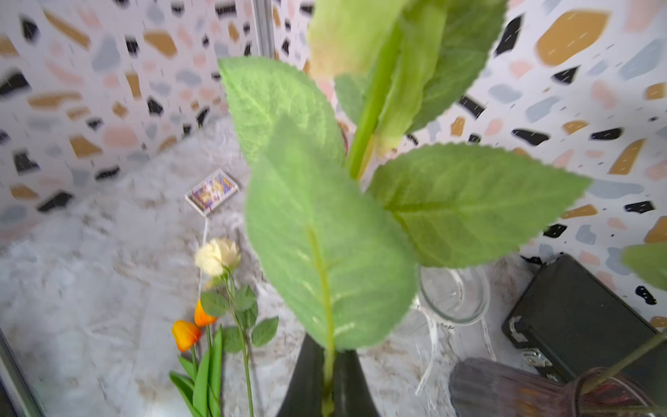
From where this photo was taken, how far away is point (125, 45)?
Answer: 43.5 cm
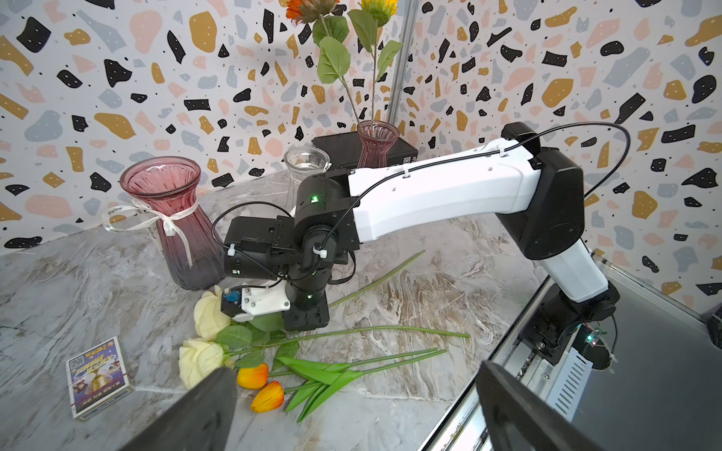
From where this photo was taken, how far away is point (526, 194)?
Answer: 24.3 cm
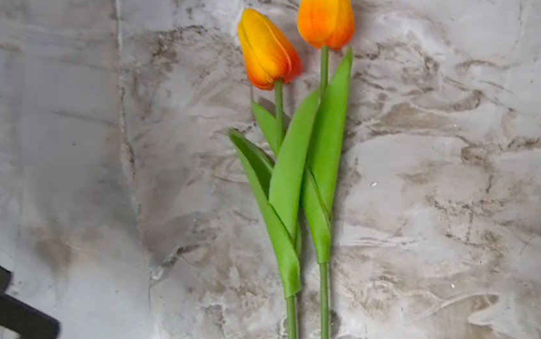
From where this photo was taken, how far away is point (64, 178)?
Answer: 36.5 cm
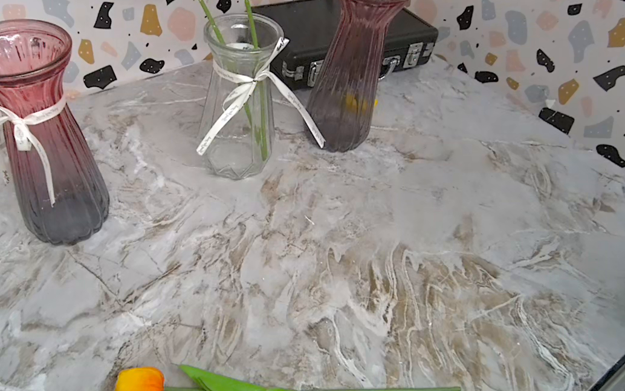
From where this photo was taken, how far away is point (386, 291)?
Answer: 49.1 cm
